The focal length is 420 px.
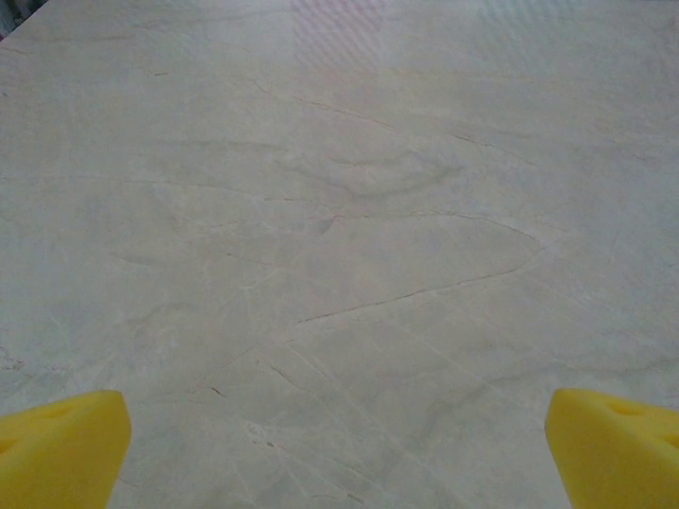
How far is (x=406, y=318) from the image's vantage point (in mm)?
169

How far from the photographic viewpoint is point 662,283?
0.181 meters

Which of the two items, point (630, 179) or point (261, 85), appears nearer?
point (630, 179)

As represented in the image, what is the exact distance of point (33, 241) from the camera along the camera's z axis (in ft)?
0.631

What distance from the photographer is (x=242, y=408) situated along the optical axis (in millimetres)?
147

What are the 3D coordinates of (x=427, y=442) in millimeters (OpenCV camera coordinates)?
(32, 63, 140)

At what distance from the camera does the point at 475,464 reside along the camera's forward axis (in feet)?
0.447

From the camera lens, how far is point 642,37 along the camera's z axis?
0.319m

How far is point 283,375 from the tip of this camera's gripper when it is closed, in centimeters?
6.5

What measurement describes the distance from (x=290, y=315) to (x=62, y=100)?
220 mm

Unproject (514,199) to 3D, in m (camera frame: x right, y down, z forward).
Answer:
(0.092, -0.029, 0.211)

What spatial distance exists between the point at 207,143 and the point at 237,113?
0.032m

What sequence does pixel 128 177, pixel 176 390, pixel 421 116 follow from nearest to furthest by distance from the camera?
1. pixel 176 390
2. pixel 128 177
3. pixel 421 116

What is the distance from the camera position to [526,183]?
0.219 meters

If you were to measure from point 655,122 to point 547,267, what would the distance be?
0.150 m

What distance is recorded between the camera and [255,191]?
0.700 feet

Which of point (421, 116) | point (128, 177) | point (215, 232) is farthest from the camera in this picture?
point (421, 116)

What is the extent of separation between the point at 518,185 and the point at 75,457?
8.51 inches

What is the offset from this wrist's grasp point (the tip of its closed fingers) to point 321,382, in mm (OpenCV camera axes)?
(-5, 11, 60)

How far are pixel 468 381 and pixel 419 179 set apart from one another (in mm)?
109

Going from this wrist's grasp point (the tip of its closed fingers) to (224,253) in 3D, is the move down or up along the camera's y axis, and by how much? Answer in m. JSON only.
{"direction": "up", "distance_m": 0.036}

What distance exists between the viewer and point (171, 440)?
5.52 inches

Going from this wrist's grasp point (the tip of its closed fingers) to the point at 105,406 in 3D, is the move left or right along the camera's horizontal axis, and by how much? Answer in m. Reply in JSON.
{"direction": "left", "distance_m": 0.048}

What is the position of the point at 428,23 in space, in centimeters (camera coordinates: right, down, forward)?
(7.6, -18.7, 33.2)

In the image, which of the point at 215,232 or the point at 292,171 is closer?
the point at 215,232

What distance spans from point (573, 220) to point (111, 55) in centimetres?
32.1

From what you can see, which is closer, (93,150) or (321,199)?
(321,199)
